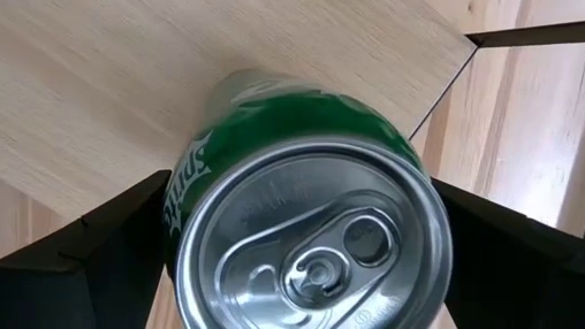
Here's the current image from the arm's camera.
In the image from the wrist camera, what shift lines the gripper up on the green can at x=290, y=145? [mm] Roughly is fine.
Answer:
6 mm to the left / 29 mm up
